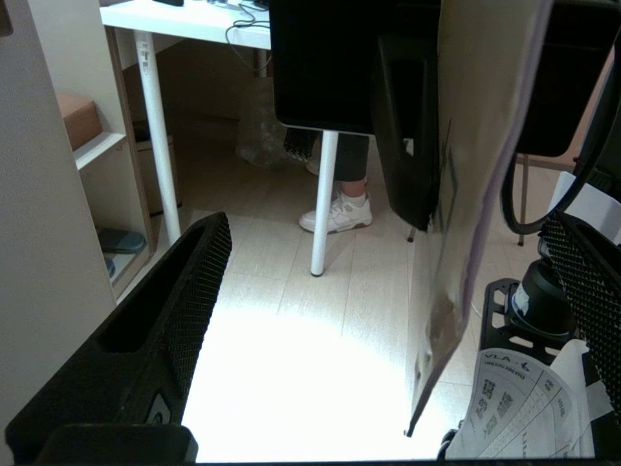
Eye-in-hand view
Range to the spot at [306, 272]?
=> 141.0 centimetres or so.
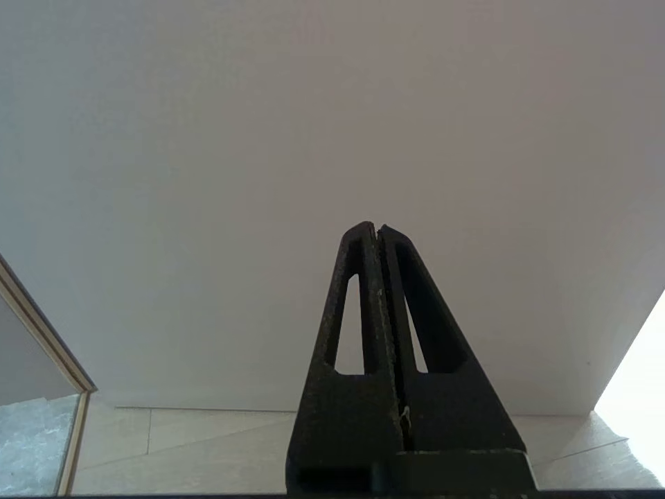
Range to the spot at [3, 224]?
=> 61.9 centimetres or so.
